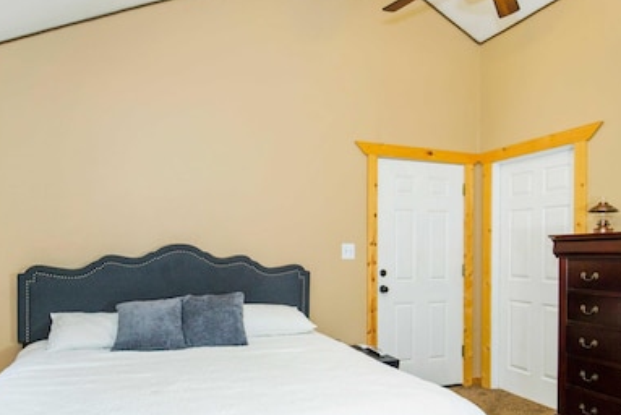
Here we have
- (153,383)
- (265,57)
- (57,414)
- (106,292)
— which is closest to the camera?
(57,414)

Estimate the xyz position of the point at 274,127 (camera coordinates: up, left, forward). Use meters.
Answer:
(0.56, 0.27, 3.50)

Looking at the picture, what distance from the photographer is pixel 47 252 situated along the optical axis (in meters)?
2.89

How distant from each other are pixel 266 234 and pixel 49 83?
5.51 ft

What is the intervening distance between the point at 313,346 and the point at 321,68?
2.12 metres

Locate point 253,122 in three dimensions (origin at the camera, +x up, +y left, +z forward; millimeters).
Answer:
(589, 411, 3439)

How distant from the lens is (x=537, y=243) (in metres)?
3.64

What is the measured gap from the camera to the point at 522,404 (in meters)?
3.44

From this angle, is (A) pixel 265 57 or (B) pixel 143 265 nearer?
(B) pixel 143 265

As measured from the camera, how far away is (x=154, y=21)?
10.7ft

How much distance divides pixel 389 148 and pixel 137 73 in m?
1.92

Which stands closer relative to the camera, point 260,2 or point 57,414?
point 57,414

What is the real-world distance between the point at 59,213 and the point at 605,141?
3516 mm

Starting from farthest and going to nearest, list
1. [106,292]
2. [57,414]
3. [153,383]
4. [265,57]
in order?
[265,57] → [106,292] → [153,383] → [57,414]

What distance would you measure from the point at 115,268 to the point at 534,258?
3.01m

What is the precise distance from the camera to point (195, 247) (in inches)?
124

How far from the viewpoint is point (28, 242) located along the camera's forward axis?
2.86 m

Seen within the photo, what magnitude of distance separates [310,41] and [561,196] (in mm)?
2146

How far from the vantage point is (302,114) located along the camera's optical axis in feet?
11.8

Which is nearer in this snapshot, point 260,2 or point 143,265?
point 143,265

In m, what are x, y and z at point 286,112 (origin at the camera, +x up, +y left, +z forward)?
(0.67, 0.19, 3.54)

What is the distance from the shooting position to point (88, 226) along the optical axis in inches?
117

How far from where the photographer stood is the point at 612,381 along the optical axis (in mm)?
2535
